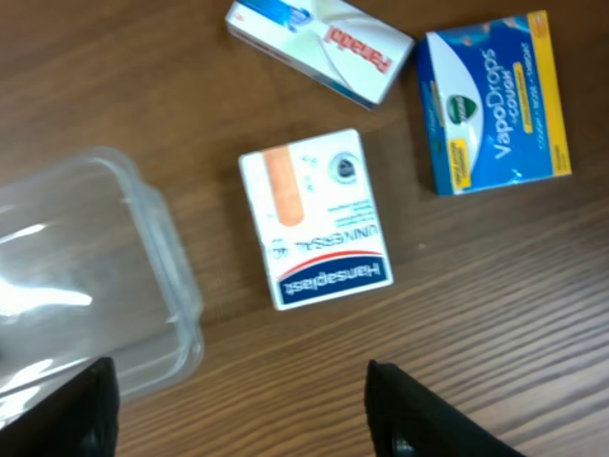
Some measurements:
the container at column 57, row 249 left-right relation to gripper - left
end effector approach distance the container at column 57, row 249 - 20.7 cm
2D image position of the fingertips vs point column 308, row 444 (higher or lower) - higher
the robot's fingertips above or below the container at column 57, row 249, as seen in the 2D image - below
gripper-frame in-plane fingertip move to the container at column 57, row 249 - left: 15.1 cm, then down: 7.5 cm
